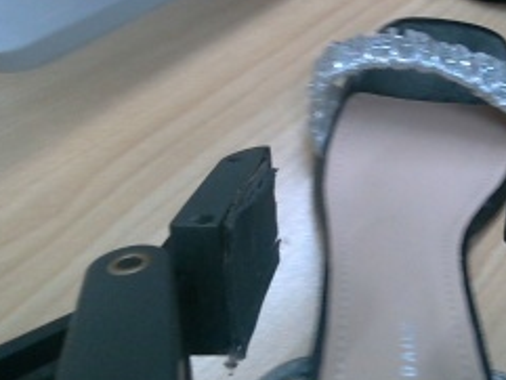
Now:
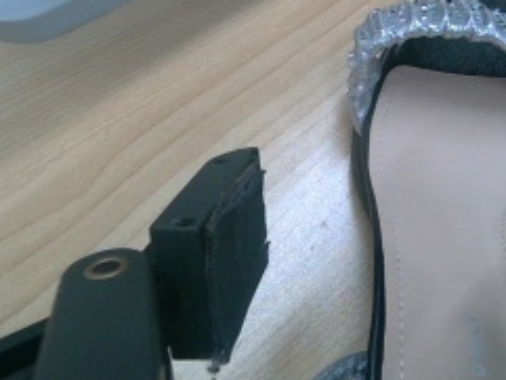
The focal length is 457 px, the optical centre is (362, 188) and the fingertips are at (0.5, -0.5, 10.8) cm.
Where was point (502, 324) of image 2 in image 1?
[436, 331]
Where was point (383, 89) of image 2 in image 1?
[342, 114]
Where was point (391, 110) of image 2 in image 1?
[350, 133]
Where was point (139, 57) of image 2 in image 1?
[117, 85]
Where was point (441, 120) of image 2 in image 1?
[396, 143]
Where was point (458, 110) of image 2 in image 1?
[412, 134]
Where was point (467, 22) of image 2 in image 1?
[415, 55]
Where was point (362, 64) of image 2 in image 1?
[319, 93]
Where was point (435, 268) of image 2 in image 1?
[379, 280]
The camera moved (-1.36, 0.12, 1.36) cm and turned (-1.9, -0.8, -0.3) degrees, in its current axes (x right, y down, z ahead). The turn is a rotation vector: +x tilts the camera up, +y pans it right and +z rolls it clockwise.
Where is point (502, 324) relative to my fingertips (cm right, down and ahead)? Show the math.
In image 1: (436, 331)
Lens distortion: small
Without the rotation = (436, 331) rotated by (1.9, 0.8, 0.3) degrees = (441, 315)
Disparity in x = 441 − 502 = -61 px
Pixels from centre = 441 − 362 = 79 px
Depth = (focal length × move right − pixels from centre × move ahead) ÷ disparity = (457 × (-1.36) − 79 × 1.36) ÷ (-61) = (-621.52 − 107.44) ÷ (-61) = -728.96 ÷ (-61) = 12.0 cm
Right of the camera = (x − centre x) × depth ÷ focal length = (502 − 362) × 12.0 ÷ 457 = 3.7 cm
Down from the camera = (y − centre y) × depth ÷ focal length = (324 − 188) × 12.0 ÷ 457 = 3.6 cm
Offset = (right, down, depth) − fingertips = (3.7, 3.6, 12.0) − (0.5, -0.5, 10.8) = (3.2, 4.1, 1.2) cm
Between the fingers? no
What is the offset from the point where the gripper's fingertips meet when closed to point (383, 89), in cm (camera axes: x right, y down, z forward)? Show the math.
In image 1: (342, 114)
Lens distortion: small
Without the rotation = (342, 114) rotated by (1.9, 0.8, 0.3) degrees = (349, 98)
Disparity in x = 349 − 383 = -34 px
Pixels from centre = 349 − 362 = -13 px
Depth = (focal length × move right − pixels from centre × move ahead) ÷ disparity = (457 × (-1.36) − (-13) × 1.36) ÷ (-34) = (-621.52 − (-17.68)) ÷ (-34) = -603.84 ÷ (-34) = 17.8 cm
Right of the camera = (x − centre x) × depth ÷ focal length = (383 − 362) × 17.8 ÷ 457 = 0.8 cm
Down from the camera = (y − centre y) × depth ÷ focal length = (89 − 188) × 17.8 ÷ 457 = -3.9 cm
Offset = (right, down, depth) − fingertips = (0.8, -3.9, 17.8) − (0.5, -0.5, 10.8) = (0.3, -3.4, 7.0) cm
Between the fingers? no
